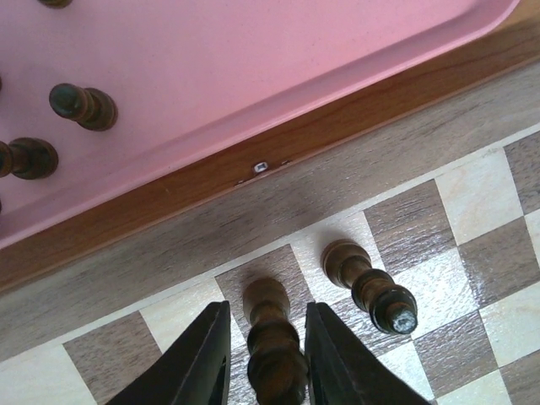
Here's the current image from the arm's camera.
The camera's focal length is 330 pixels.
The actual distance between the pink tray at column 199, row 75 and the turned wooden spindle at column 389, row 303 is close to 10.9 centimeters.
Comparing how far the turned wooden spindle at column 389, row 303 and the pink tray are from the camera, the nearer is the turned wooden spindle.
Edge to edge, the turned wooden spindle at column 389, row 303 spans 1.2 centimeters.
